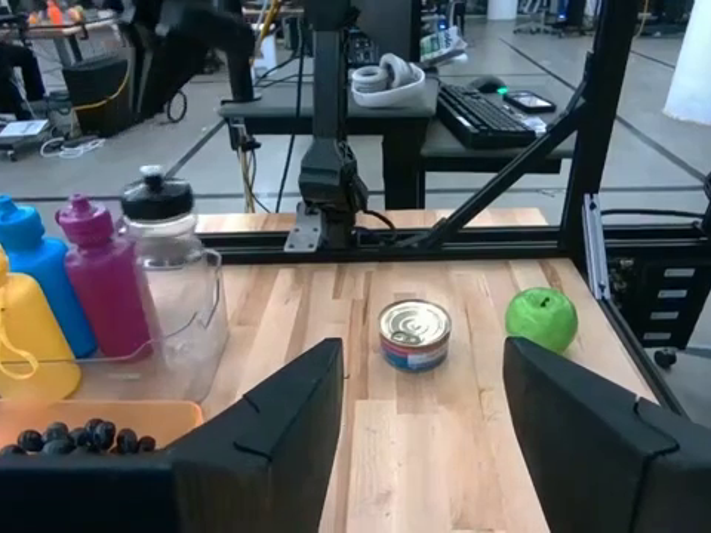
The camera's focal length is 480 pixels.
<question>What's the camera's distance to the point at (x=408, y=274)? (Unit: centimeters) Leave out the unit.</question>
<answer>71.4</answer>
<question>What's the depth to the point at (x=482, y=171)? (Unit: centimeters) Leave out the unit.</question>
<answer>100.4</answer>
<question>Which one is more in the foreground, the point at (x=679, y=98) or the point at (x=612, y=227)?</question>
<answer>point at (x=612, y=227)</answer>
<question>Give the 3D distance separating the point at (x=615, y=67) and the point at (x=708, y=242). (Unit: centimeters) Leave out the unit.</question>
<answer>33.2</answer>
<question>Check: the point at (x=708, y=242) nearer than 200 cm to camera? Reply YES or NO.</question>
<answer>YES</answer>
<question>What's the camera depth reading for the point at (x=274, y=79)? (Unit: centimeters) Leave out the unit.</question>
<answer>120.4</answer>
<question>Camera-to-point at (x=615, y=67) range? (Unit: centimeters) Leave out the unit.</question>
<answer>57.7</answer>
